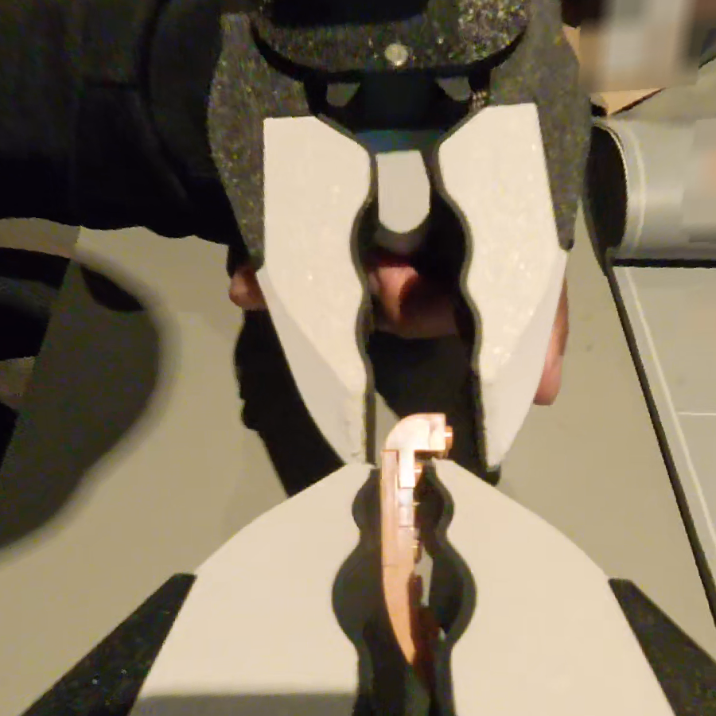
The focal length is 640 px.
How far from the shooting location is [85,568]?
0.20 meters

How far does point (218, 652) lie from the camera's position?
76 millimetres

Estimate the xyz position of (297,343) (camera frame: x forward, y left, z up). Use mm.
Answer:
(159, 14, 2)

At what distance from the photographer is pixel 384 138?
8.09 inches

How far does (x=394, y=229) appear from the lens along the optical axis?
210 mm

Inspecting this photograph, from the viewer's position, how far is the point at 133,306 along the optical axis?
0.959 ft

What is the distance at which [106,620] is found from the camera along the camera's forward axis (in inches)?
7.41

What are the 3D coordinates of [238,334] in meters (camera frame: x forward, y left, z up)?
(0.280, 0.048, 0.007)

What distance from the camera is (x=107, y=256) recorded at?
1.043 ft

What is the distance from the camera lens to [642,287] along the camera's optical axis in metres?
0.29

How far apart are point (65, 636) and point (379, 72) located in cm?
17.8

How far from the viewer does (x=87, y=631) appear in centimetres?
18.6

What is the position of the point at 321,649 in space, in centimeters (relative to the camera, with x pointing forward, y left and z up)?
(7.6, 0.5, -3.7)
